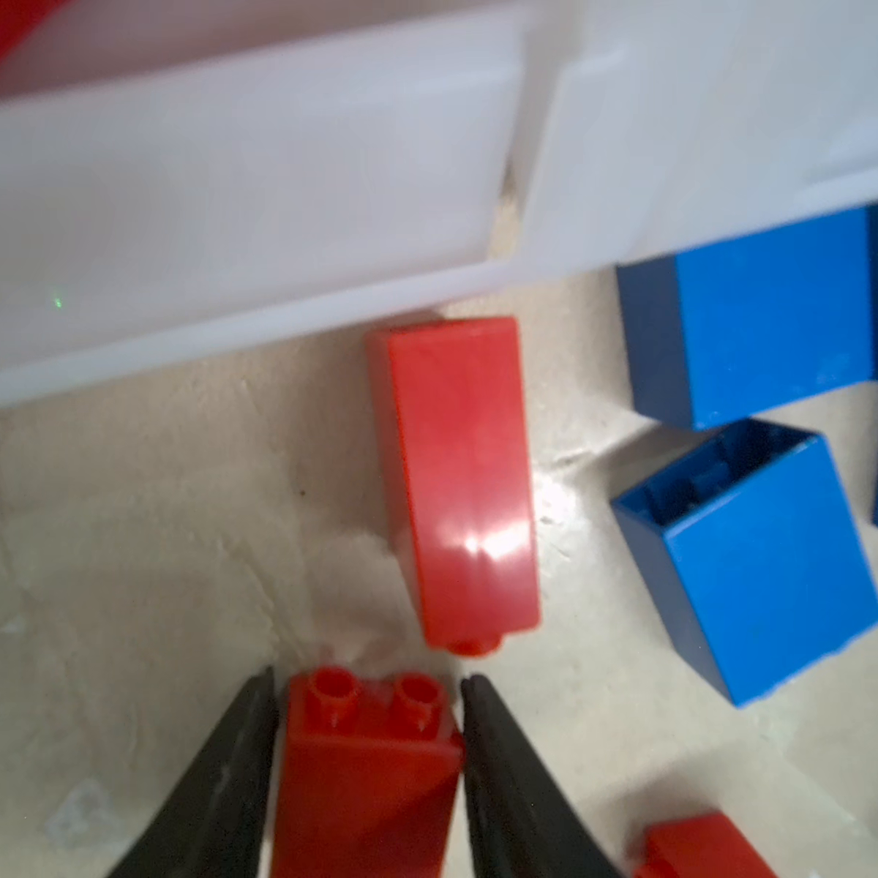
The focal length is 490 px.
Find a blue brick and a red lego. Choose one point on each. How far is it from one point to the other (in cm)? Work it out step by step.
Blue brick: pixel (740, 532), depth ≈ 8.3 cm
Red lego: pixel (374, 745), depth ≈ 8.1 cm
Gap in the image plane ≈ 7.0 cm
Depth gap = 8.3 - 8.1 = 0.2 cm
Distance = √(gap in the image plane² + depth gap²) = √(7.0² + 0.2²) = 7.0 cm
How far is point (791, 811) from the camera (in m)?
0.11
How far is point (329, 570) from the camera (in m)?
0.09
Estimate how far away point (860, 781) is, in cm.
11.4
